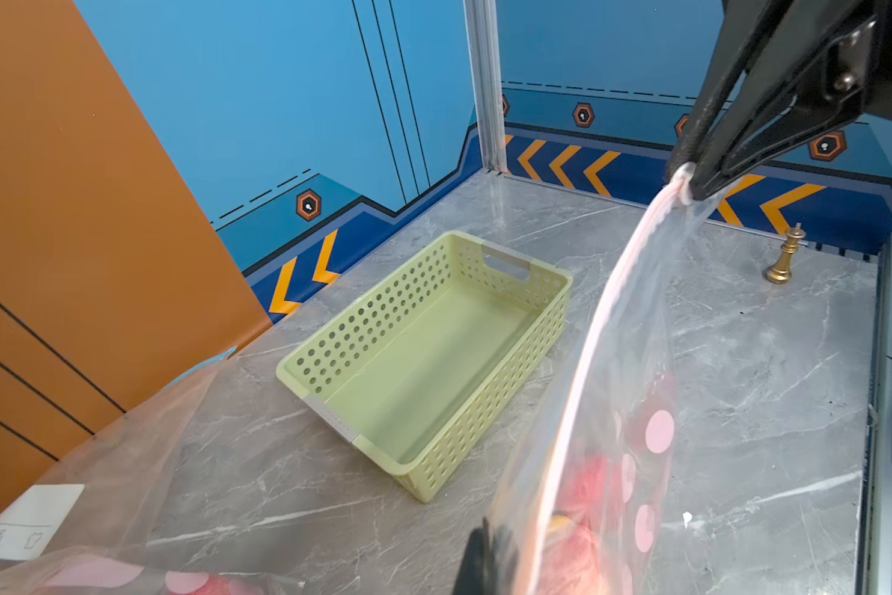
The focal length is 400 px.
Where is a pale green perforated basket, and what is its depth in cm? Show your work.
Location: (412, 370)
Edges: (374, 287), (509, 399)
Size in the image = √((509 − 374)² + (399 − 287)²) = 175 px
Actual size ≈ 21.8 cm
Distance = focal length × actual size / size in the image = 400 × 21.8 / 175 = 49.8 cm
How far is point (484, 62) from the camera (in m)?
0.818
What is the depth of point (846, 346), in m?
0.481
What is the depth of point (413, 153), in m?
0.773
